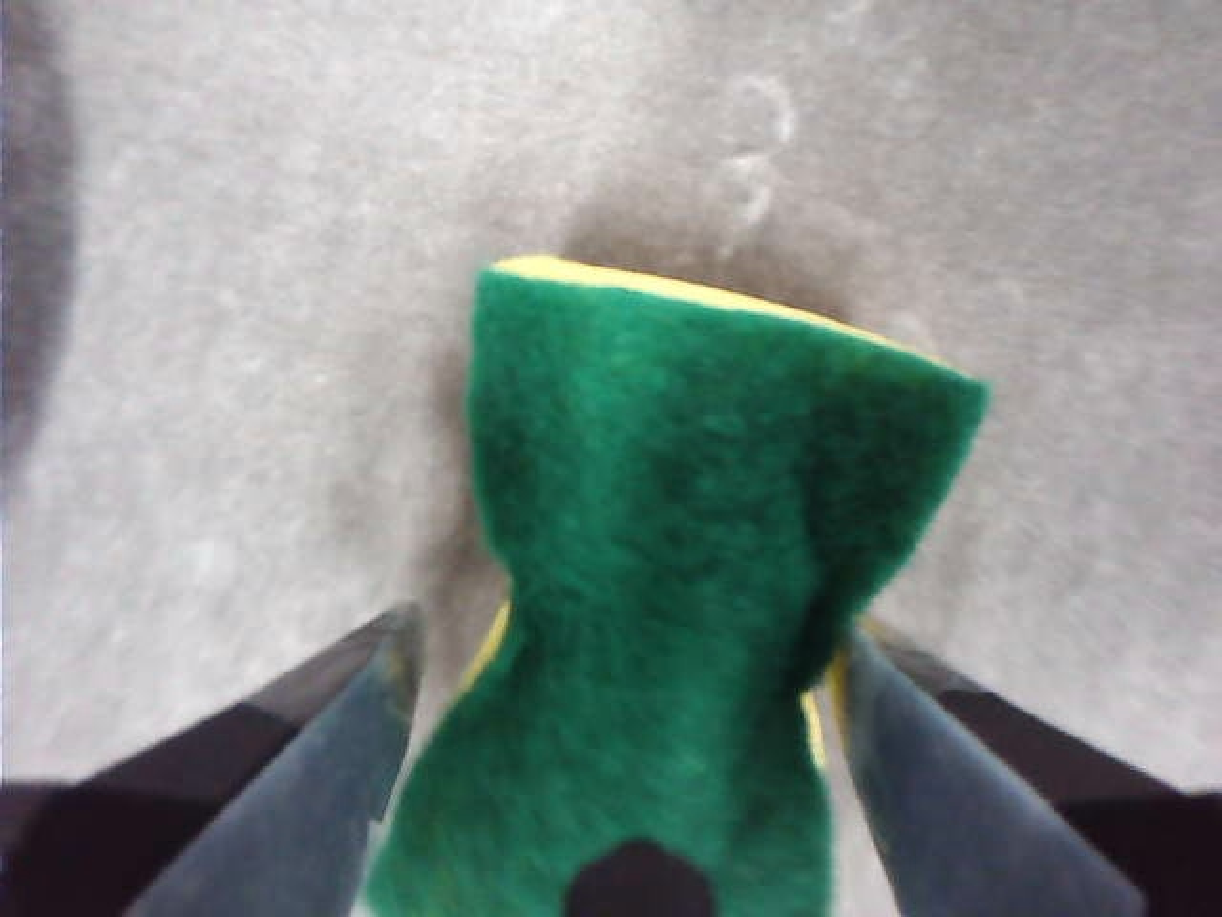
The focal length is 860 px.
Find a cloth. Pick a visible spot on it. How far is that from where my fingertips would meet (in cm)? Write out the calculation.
Where the fingertips would meet: at (625, 622), depth: about 13.4 cm
Cloth: at (669, 633), depth: about 11.3 cm
Forward = object depth - fingertip depth = 11.3 - 13.4 = -2.1 cm
Right of the fingertips: about 0.6 cm
Down from the fingertips: about -0.2 cm
Distance = sqrt(forward^2 + right^2 + down^2) = sqrt((-2.1)^2 + 0.6^2 + (-0.2)^2) = 2.2 cm
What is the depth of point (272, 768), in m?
0.084
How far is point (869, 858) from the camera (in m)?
0.151
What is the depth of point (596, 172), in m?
0.143
